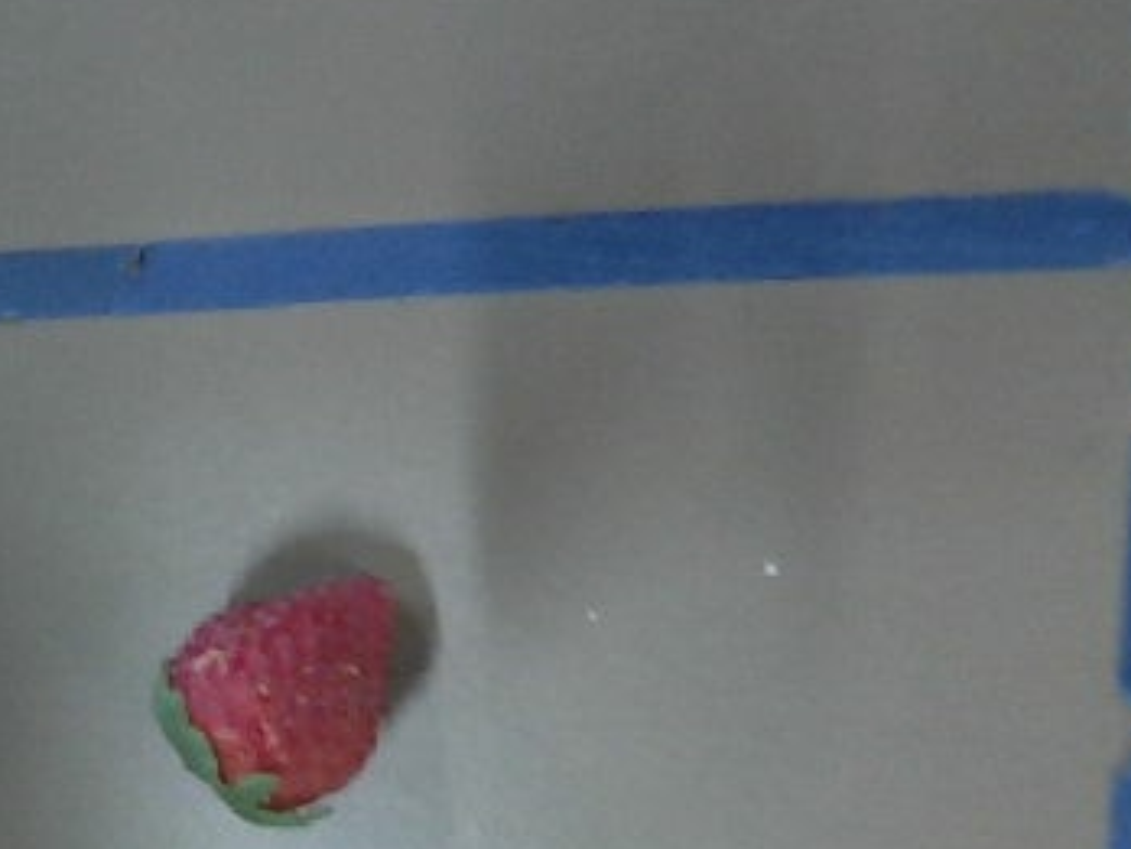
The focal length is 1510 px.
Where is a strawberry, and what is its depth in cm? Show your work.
Pixel: (274, 694)
Endpoints: (208, 780), (380, 579)
Size in pixels = √((380 - 208)² + (780 - 579)²) = 265 px
Actual size ≈ 3.7 cm
Distance from the camera = focal length × actual size / size in pixels = 1510 × 3.7 / 265 = 21.1 cm
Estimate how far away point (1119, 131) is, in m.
0.187
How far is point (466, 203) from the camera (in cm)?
20.3
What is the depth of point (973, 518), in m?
0.199
